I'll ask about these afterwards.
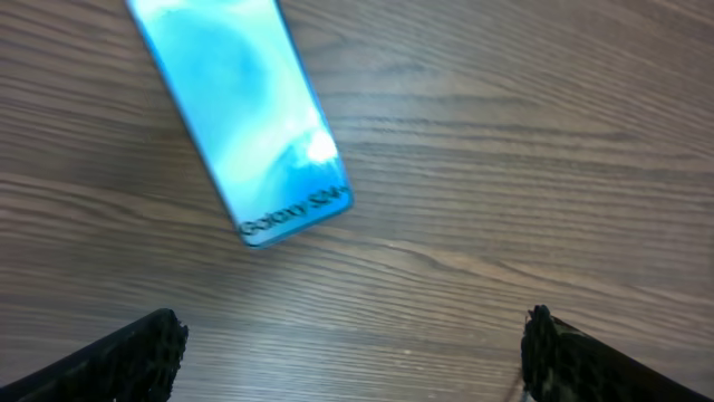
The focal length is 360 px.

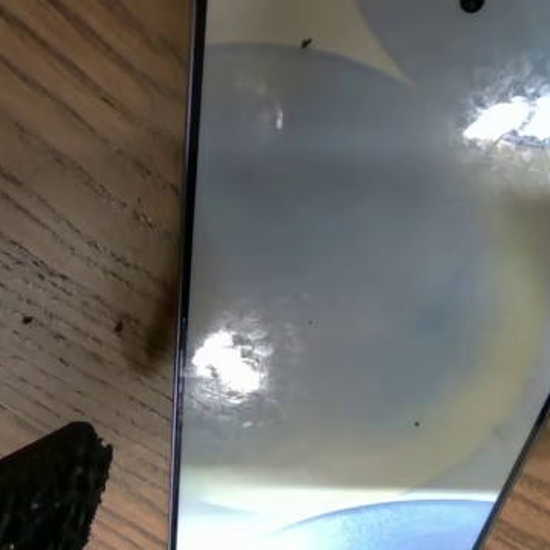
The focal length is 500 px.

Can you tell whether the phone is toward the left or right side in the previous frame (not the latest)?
left
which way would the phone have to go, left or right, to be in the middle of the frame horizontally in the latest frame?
left
